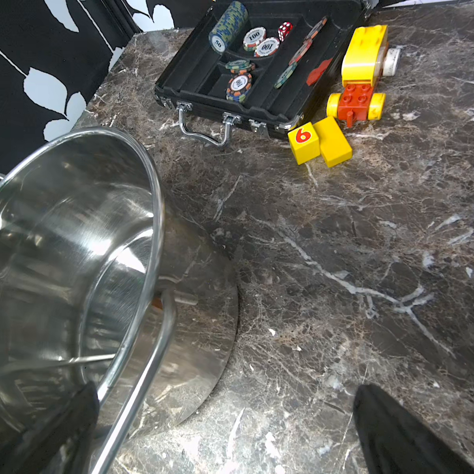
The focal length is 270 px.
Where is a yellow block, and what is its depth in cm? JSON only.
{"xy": [335, 147], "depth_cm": 31.3}
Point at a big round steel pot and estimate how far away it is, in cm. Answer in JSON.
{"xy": [90, 273], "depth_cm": 35.6}
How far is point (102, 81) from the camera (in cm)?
63.3
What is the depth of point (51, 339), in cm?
32.3
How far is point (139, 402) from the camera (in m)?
0.128
